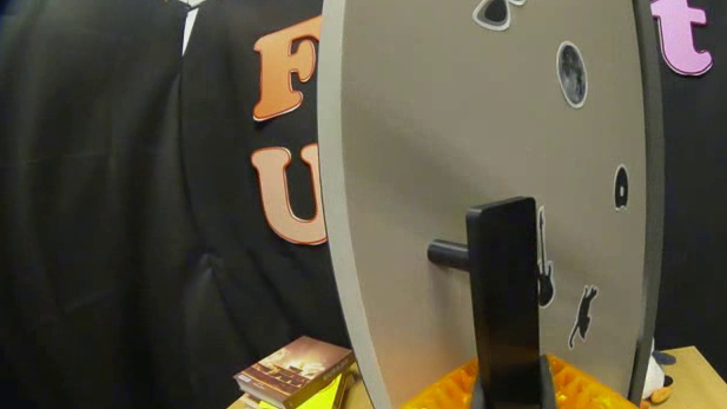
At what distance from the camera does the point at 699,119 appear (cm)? 61.6 centimeters
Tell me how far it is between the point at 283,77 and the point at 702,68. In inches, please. 42.2 inches
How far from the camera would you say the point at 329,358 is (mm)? 774 millimeters
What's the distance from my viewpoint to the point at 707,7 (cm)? 55.0 centimeters
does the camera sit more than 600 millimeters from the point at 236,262 yes
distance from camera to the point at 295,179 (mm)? 983 millimeters
